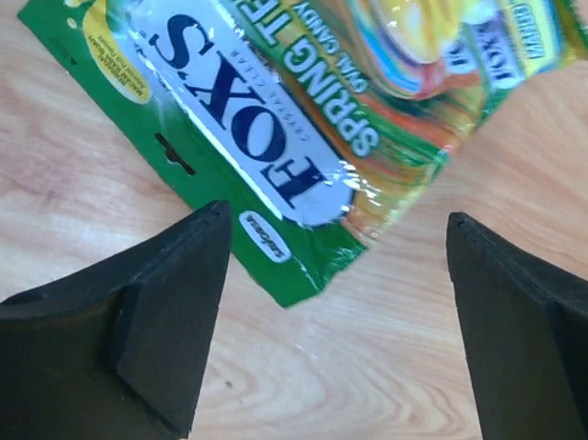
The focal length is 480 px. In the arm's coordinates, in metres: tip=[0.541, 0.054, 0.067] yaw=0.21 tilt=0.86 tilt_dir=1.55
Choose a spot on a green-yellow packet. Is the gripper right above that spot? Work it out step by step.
Green-yellow packet: pixel (321, 46)
Where the gripper would land: (324, 209)
Offset right in the picture ~ -0.005 m
Offset up in the picture ~ 0.054 m
Picture right, in the arm's axes = (cos(yaw), sin(yaw)) = (cos(0.21), sin(0.21)) = (0.978, 0.208)
Picture up, in the arm's axes = (-sin(yaw), cos(yaw)) = (-0.208, 0.978)
Move = offset right * picture right + offset up * picture up = -0.005 * (0.978, 0.208) + 0.054 * (-0.208, 0.978) = (-0.016, 0.052) m
Target = tip + move = (0.541, 0.054) + (-0.016, 0.052) = (0.525, 0.106) m
Length of the move = sqrt((-0.016)**2 + 0.052**2) = 0.054 m
Lined up (within 0.02 m)? 0.054 >= 0.02, so no
